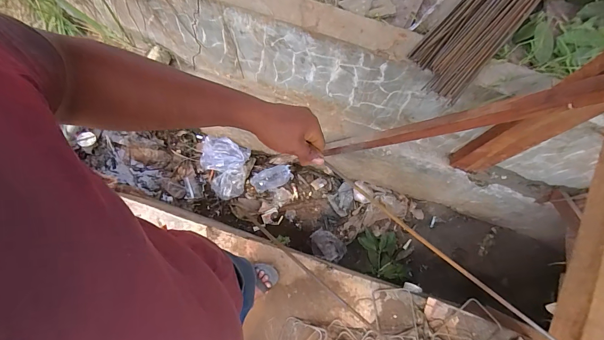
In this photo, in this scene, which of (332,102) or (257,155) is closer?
(332,102)

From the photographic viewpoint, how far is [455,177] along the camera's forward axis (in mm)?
1457

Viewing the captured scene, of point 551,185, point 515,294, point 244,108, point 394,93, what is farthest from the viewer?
point 515,294

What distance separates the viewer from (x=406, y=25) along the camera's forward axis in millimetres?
1063

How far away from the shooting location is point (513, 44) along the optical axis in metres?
1.035

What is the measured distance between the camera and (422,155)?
4.566 ft

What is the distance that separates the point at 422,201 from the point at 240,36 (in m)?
1.281

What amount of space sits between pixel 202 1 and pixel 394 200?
132.9cm

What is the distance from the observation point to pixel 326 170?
74.73 inches

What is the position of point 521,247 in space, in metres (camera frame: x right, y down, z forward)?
(1.143, 0.402, 1.671)

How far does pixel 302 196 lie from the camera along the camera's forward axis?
6.149 feet

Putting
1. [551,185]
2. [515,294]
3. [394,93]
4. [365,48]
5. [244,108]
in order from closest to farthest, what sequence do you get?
[244,108] < [365,48] < [394,93] < [551,185] < [515,294]

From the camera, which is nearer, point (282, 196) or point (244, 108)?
point (244, 108)

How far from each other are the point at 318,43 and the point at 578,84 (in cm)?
70.9

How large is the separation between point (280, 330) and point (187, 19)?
3.990 ft

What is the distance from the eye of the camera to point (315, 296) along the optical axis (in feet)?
4.073

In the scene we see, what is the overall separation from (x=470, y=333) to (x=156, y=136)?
1875 mm

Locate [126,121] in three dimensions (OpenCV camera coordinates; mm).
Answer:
(-210, -58, 386)

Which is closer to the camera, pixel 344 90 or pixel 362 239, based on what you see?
pixel 344 90

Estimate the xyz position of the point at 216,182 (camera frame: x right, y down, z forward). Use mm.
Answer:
(-492, 72, 1842)

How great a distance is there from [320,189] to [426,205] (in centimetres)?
60.2

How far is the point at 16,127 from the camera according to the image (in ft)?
0.599

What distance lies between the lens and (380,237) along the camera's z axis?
5.776 ft
